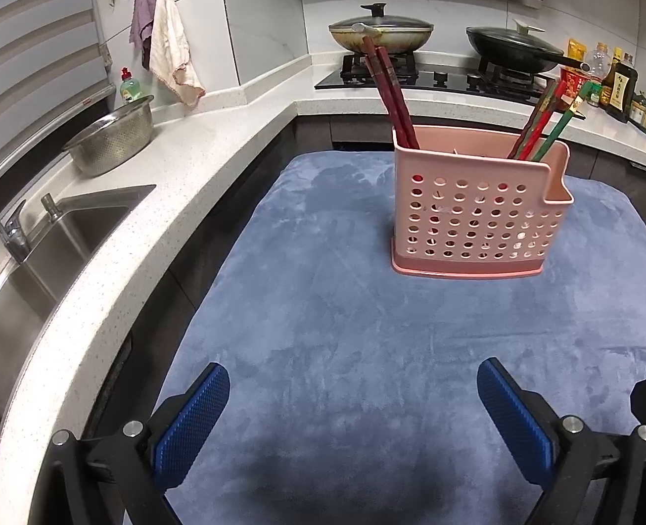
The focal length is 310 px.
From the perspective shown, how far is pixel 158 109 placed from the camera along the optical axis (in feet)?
2.422

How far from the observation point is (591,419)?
0.169m

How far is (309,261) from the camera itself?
35.7 cm

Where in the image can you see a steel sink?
[28,267]

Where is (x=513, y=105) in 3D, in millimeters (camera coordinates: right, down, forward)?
(458, -396, 569)

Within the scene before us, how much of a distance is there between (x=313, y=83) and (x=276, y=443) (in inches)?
34.64

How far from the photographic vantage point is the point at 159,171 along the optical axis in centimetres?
48.3

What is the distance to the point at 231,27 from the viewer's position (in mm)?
558

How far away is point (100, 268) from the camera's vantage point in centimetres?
31.1

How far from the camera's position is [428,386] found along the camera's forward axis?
235 mm

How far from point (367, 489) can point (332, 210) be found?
0.339 m

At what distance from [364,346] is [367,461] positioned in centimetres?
10.8

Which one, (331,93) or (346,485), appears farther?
(331,93)

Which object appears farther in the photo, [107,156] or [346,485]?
[107,156]

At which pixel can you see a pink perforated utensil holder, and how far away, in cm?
(479, 209), 24.8 cm

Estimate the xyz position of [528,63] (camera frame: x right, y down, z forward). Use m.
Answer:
(0.562, -0.581, 0.577)

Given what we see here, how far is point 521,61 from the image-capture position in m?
0.585

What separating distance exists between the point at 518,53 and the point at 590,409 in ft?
2.859

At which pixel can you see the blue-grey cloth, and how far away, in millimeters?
[375,336], 278 millimeters

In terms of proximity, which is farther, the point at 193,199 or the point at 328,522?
the point at 193,199
